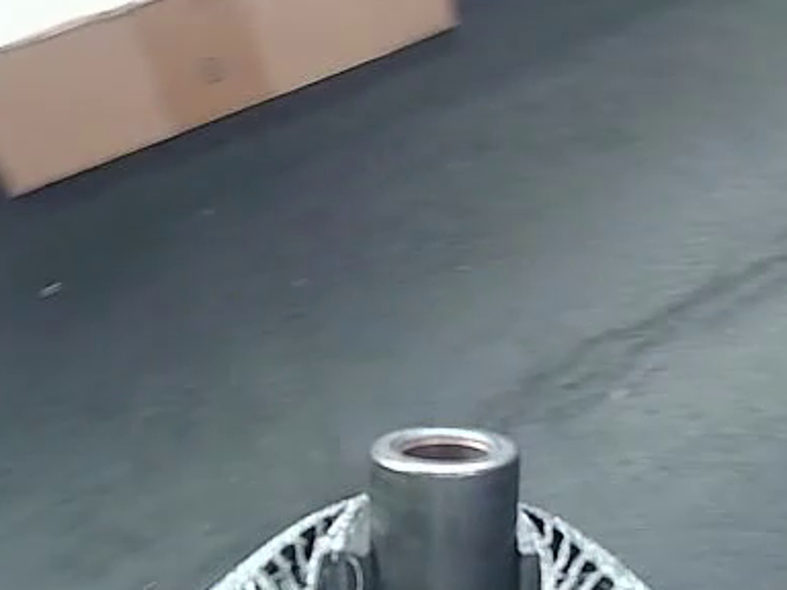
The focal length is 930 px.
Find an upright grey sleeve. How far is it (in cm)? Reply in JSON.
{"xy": [439, 568], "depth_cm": 11.5}
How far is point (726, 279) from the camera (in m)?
0.273
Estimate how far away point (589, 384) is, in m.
0.253
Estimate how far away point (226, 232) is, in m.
0.313
